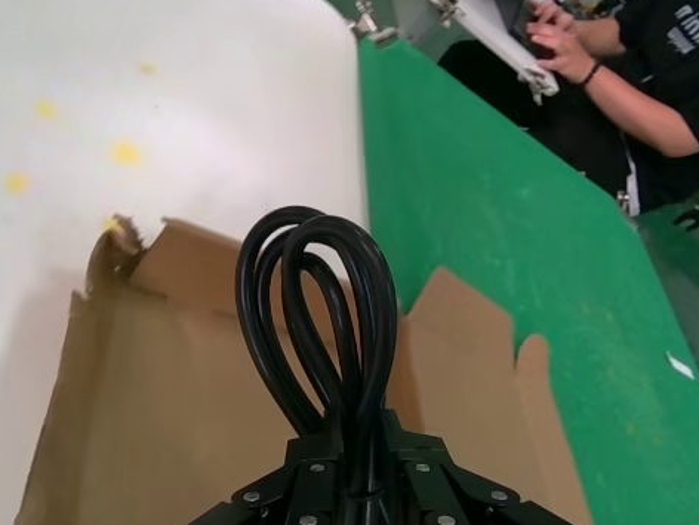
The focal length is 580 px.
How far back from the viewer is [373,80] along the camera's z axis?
66.0cm

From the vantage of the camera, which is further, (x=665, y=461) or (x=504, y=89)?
(x=504, y=89)

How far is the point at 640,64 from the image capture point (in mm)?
1491

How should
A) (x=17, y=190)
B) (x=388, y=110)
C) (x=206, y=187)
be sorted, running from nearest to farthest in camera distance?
(x=17, y=190), (x=206, y=187), (x=388, y=110)

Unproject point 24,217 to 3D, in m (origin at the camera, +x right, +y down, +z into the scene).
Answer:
(-0.180, -0.025, 0.313)

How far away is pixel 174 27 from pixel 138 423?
34.3 cm

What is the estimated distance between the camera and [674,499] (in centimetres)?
61.4

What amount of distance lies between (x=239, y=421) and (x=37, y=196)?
0.174 m

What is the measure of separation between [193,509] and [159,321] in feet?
0.337

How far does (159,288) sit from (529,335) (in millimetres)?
353

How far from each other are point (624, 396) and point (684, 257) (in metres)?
3.886

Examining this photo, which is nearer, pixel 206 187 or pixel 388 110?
pixel 206 187

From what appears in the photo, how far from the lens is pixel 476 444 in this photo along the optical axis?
41.5 centimetres

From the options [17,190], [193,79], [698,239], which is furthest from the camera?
[698,239]

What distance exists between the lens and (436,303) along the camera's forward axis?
43.3 centimetres

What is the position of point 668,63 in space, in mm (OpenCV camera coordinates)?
(787, -491, 1415)

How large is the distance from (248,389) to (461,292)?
0.194 m

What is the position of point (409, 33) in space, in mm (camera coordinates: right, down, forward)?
(132, -503, 1251)

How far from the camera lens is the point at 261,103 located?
516 mm

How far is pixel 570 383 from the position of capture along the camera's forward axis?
0.597 meters

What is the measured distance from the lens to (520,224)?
0.716 metres

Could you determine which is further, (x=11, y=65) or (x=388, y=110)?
(x=388, y=110)

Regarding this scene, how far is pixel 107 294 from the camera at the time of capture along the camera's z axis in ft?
1.005
